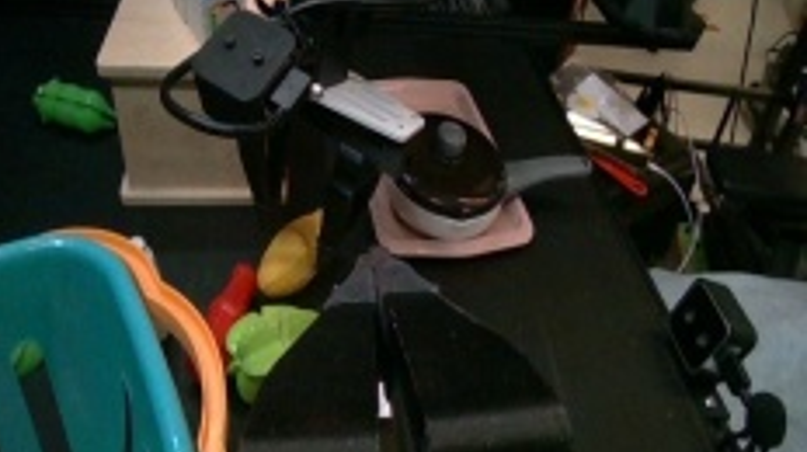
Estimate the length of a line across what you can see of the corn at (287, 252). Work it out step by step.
Actual size: about 4.0 cm
Edges: (267, 250), (319, 256)
Size in the image = sqrt((319 - 267)^2 + (256 - 250)^2) = 52 px
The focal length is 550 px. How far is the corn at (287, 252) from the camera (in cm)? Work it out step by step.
Distance = focal length * actual size / size in the image = 550 * 4.0 / 52 = 42.3 cm
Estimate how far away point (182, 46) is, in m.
0.43
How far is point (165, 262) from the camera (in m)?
0.44
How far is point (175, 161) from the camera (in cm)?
46.1
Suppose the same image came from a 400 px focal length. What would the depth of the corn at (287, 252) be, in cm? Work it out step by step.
Distance = focal length * actual size / size in the image = 400 * 4.0 / 52 = 30.8 cm
